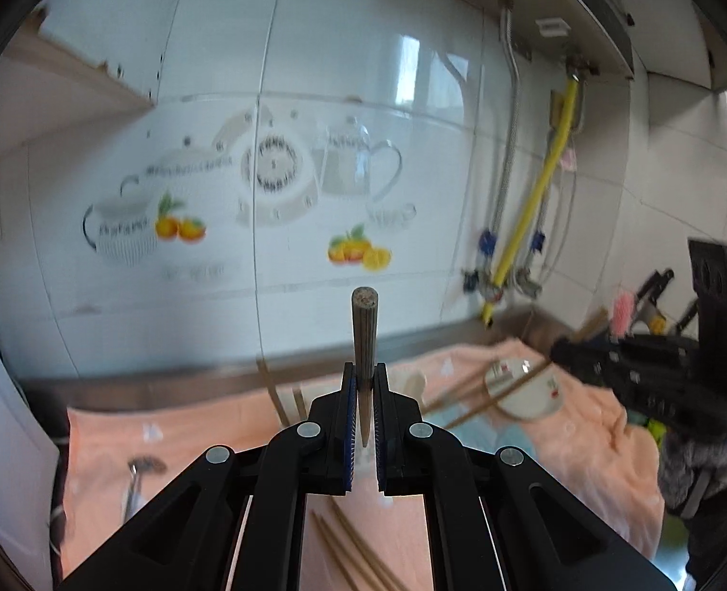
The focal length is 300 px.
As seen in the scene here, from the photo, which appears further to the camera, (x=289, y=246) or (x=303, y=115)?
(x=289, y=246)

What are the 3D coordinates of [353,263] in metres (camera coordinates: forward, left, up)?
(0.418, 0.015, 0.046)

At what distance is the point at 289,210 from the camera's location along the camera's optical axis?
345 millimetres

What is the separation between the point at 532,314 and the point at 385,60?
0.653 metres

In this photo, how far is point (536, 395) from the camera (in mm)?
517

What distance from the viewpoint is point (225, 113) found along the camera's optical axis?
10.13 inches

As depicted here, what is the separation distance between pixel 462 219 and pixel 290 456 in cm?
47.3

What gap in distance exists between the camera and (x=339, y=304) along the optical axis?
0.440 m

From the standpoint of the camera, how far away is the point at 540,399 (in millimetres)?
506

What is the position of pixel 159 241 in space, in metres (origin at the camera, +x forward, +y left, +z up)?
(0.287, 0.245, 0.065)

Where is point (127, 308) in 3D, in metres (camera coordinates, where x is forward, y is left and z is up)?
(0.297, 0.313, -0.017)

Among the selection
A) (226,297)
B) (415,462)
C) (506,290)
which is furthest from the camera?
(506,290)

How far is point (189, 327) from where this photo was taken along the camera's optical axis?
0.351 meters

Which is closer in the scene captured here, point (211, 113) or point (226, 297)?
point (211, 113)

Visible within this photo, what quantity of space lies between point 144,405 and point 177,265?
23.1 centimetres

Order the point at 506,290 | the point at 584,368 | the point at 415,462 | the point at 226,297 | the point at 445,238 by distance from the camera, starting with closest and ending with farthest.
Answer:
the point at 415,462 < the point at 584,368 < the point at 226,297 < the point at 445,238 < the point at 506,290

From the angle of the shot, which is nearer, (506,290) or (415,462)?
(415,462)

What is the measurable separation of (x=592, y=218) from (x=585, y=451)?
0.487 m

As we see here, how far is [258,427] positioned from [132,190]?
14.77 inches

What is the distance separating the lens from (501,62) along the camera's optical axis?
0.352 metres

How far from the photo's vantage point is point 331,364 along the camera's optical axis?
1.480ft

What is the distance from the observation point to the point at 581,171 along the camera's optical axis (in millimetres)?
485

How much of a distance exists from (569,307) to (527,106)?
465 millimetres
